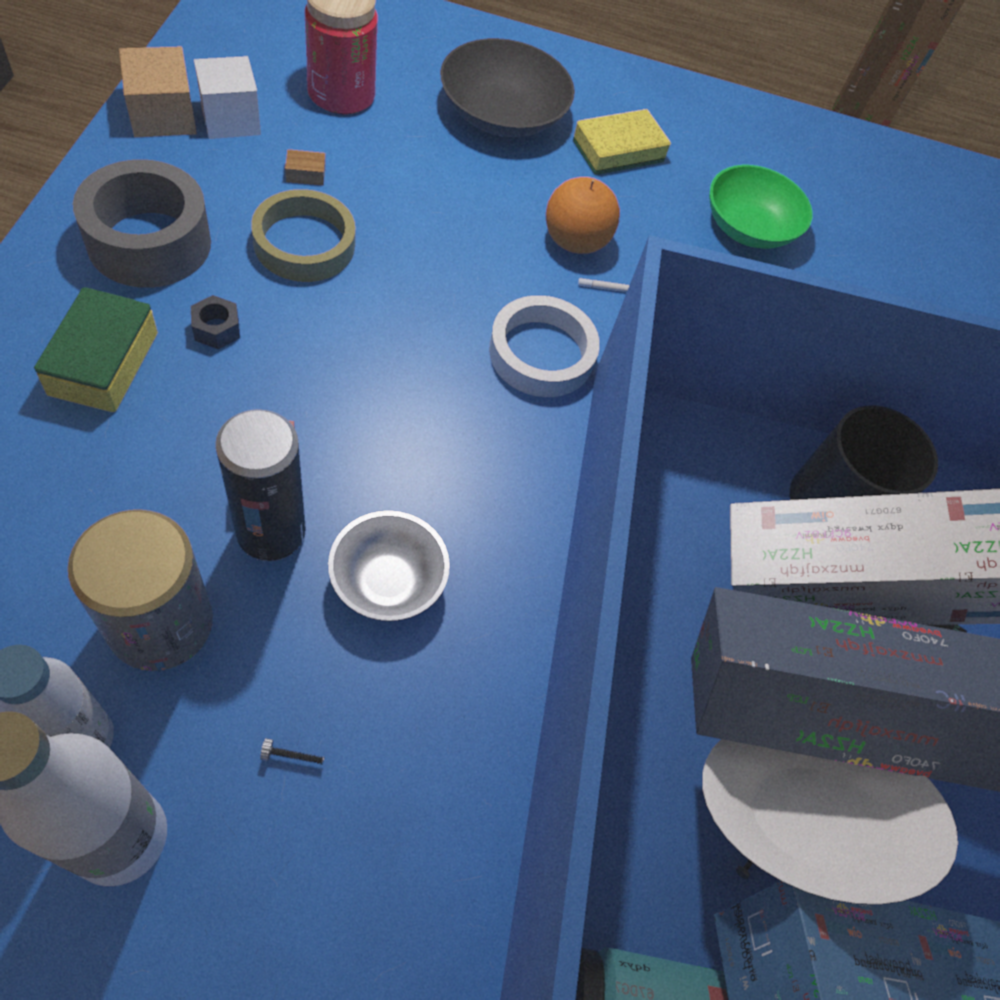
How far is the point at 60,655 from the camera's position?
0.636m

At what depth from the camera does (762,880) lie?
0.628 metres

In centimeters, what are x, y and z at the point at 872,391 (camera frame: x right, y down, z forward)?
(32.0, -9.3, 77.6)

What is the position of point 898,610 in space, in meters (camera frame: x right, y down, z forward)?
(0.283, 0.078, 0.640)

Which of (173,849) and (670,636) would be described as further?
(670,636)

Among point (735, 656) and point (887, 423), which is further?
point (887, 423)

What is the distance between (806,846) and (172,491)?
518 mm

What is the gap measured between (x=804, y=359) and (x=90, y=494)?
0.587 metres

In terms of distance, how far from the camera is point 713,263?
0.685 meters

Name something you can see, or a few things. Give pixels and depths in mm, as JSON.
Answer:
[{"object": "can", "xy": [263, 483], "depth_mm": 589}]

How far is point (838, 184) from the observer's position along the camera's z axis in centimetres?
101.7

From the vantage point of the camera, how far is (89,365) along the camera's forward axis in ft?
2.337

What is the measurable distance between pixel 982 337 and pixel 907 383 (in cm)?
7.2

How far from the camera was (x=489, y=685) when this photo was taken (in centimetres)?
67.1

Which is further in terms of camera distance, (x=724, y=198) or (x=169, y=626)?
(x=724, y=198)

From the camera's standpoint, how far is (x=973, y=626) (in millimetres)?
755

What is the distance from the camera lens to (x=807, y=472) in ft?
2.501

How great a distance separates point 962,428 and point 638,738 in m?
0.410
